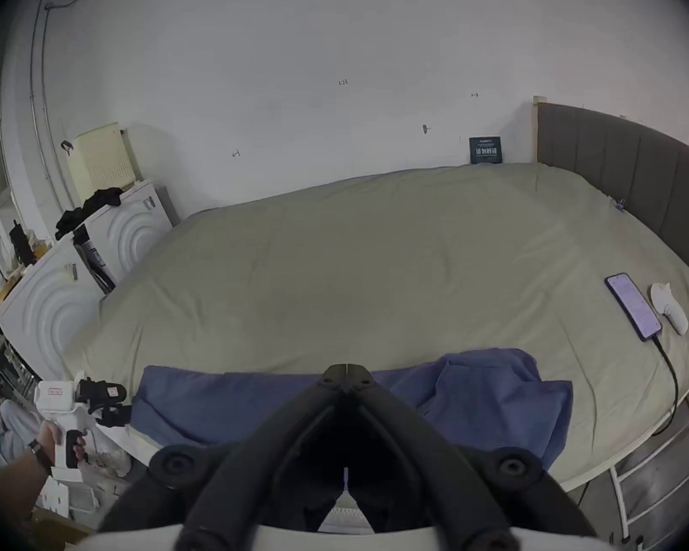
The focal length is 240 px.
Say the depth of pixel (405, 246). [millimeters]
540 millimeters
Say the depth of pixel (550, 258). [millimeters]
388 millimeters
Say the depth of pixel (326, 345). [millimeters]
377 millimeters
